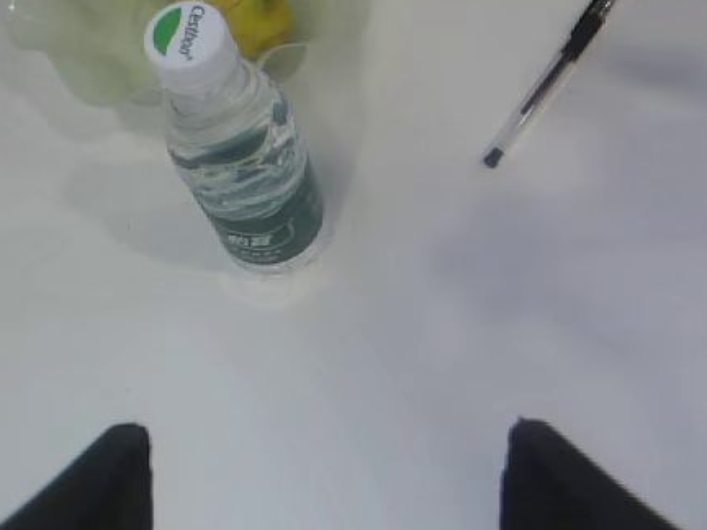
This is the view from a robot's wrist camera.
Cropping steadily from the left border, which object starts losing pixels first: the pen at (594, 17) or the bottle at (238, 152)?
Answer: the bottle
Sweeping across the picture rightward, which of the pen at (594, 17) or the bottle at (238, 152) gets touched first?
Answer: the bottle
Suppose the image is mirrored top-to-bottom; is the bottle at (238, 152) then positioned higher in it than the pen at (594, 17)?
Answer: yes
